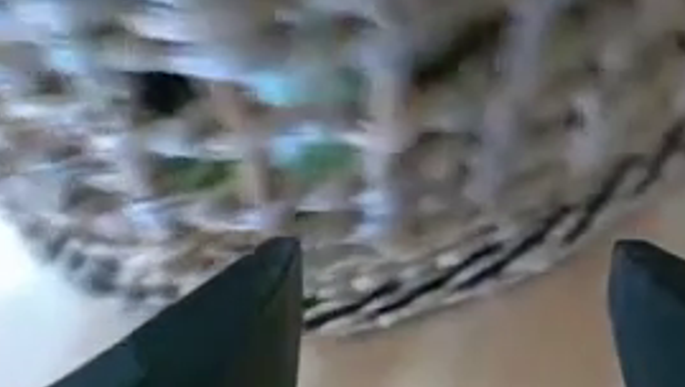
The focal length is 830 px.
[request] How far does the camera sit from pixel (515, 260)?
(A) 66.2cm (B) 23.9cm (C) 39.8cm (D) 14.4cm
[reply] B
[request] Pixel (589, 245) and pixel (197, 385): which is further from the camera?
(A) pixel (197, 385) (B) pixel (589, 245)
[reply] B
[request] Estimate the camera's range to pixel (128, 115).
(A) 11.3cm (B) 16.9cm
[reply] B
